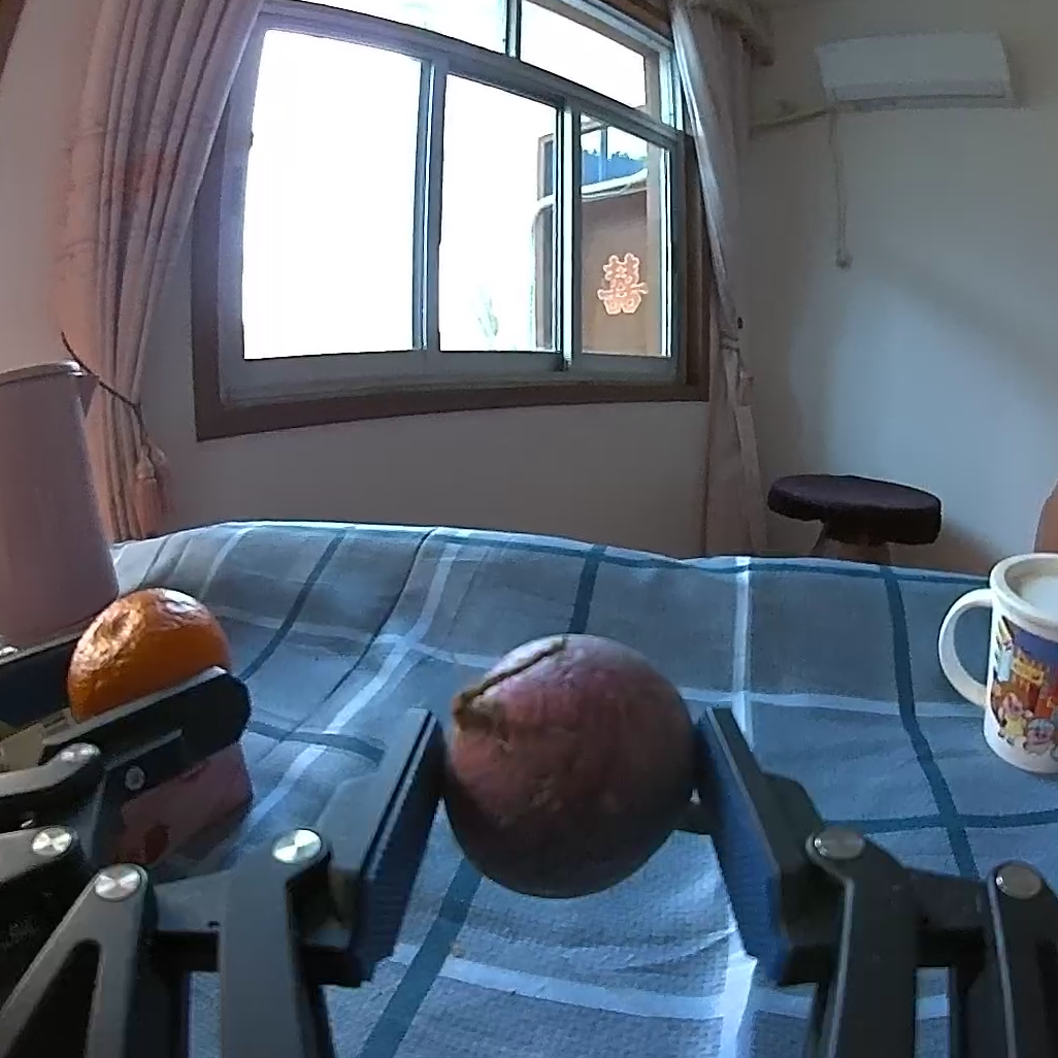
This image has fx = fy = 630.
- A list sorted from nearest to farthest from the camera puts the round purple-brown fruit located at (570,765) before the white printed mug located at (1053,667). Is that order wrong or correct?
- correct
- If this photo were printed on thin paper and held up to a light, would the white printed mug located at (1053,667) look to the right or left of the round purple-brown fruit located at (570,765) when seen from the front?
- right
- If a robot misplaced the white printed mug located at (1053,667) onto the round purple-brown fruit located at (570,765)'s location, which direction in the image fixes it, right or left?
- right
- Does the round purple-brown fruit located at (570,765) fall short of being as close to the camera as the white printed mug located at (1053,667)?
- no
